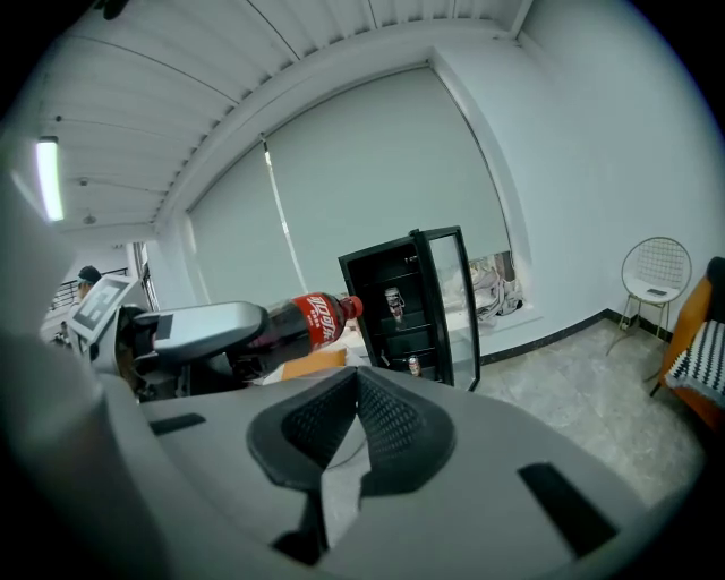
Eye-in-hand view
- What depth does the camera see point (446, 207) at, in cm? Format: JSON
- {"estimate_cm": 110.8}
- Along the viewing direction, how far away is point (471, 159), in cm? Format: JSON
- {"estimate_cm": 96.6}
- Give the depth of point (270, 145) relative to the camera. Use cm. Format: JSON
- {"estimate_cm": 129.1}
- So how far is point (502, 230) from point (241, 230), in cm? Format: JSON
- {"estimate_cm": 242.7}
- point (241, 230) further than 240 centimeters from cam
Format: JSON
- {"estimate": false}
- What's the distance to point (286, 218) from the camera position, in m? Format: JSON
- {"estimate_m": 1.423}
